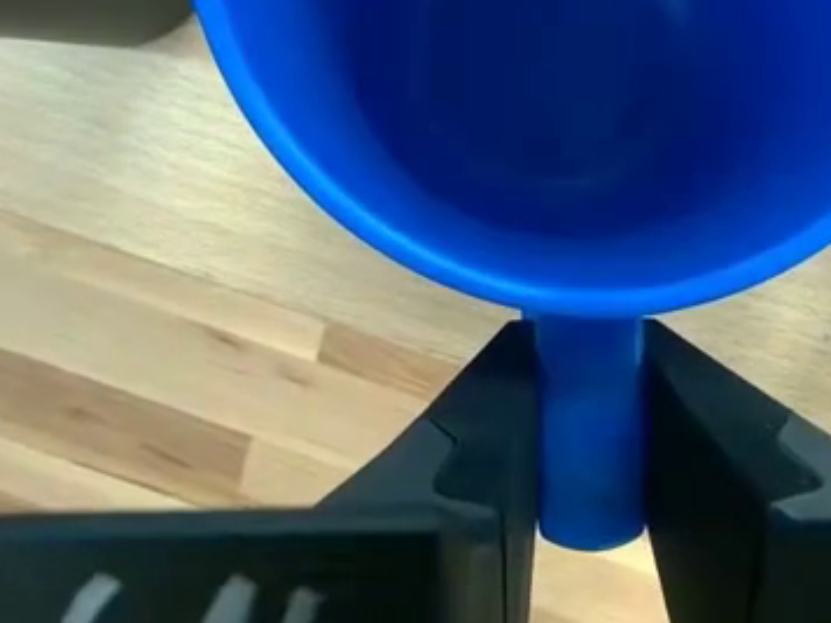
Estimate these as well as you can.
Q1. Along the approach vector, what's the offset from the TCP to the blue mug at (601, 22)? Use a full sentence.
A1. The gripper's remaining advance to be level with the blue mug at (601, 22) is 4.7 centimeters.

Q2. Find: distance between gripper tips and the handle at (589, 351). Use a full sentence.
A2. The distance from the fingertips to the handle at (589, 351) is 2.1 centimeters.

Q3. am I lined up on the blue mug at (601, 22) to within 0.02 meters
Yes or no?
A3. No.

